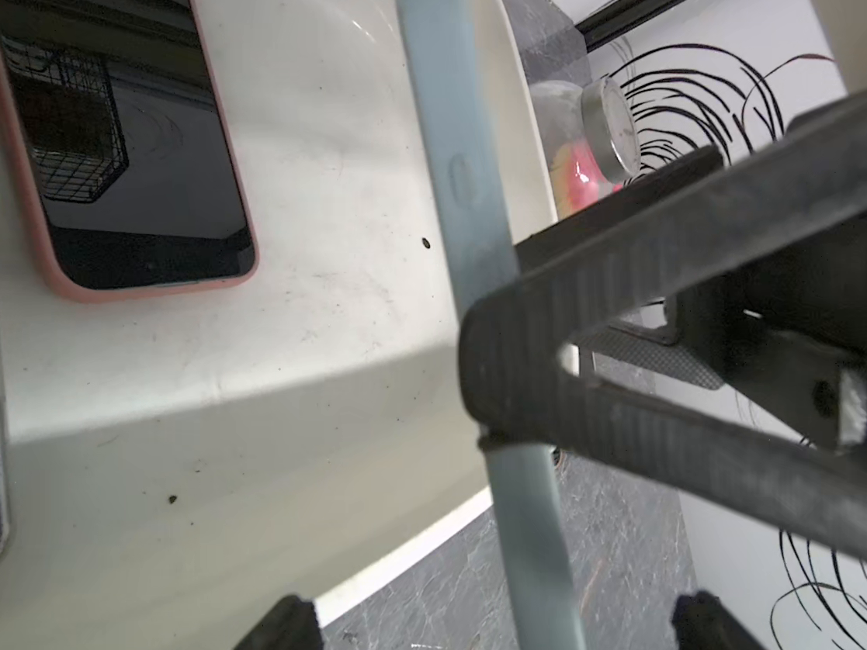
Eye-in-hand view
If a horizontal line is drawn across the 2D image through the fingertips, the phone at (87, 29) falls above it.
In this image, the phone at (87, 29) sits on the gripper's left.
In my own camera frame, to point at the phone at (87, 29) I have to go up.
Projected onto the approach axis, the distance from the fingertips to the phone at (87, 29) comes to 14.6cm.
